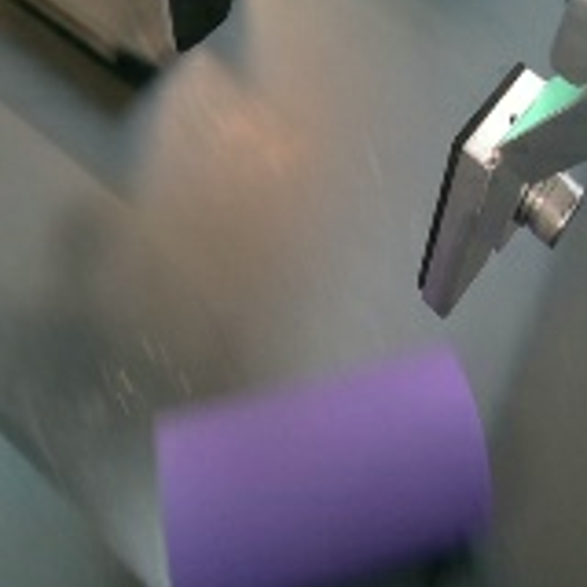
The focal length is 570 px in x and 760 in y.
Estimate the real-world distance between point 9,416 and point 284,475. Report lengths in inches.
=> I get 4.8 inches.
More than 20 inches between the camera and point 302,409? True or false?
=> false
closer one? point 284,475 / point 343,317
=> Looks like point 284,475.
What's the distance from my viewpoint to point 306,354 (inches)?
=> Point 306,354 sits about 9.5 inches away.
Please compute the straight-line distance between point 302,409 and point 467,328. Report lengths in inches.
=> 3.9 inches or so.
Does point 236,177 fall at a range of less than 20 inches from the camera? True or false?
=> true
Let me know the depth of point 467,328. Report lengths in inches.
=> Point 467,328 sits about 9.9 inches away.
